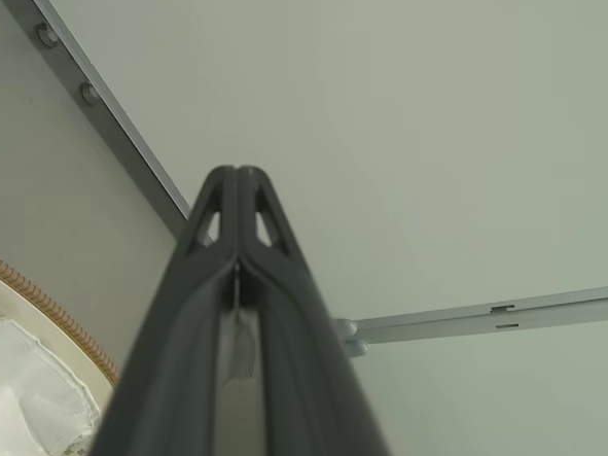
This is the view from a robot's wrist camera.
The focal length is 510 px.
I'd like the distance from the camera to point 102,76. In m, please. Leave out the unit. 0.632
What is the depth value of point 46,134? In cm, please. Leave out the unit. 62.8
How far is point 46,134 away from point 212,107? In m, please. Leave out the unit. 0.230
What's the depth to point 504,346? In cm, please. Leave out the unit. 95.3
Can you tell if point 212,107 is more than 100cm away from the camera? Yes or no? No
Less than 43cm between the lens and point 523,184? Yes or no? No
